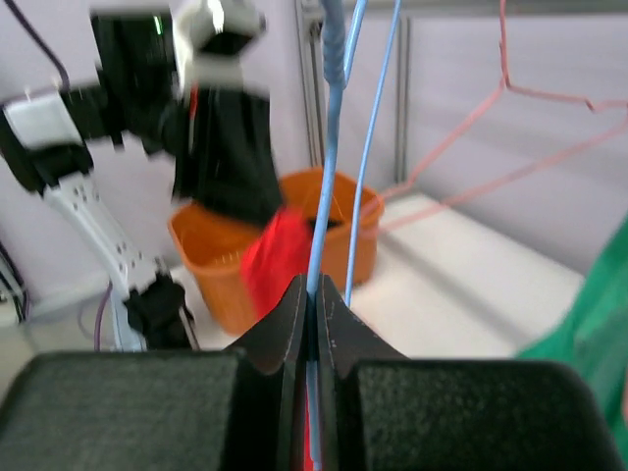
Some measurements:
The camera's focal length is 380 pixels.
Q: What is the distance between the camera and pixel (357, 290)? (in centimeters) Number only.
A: 77.4
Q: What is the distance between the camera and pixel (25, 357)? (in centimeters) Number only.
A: 69.7
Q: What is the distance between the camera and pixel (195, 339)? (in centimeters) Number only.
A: 69.2
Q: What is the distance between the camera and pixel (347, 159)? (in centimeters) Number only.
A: 106.6
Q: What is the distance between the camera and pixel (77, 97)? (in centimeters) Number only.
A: 37.0
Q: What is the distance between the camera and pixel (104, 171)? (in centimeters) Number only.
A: 78.3
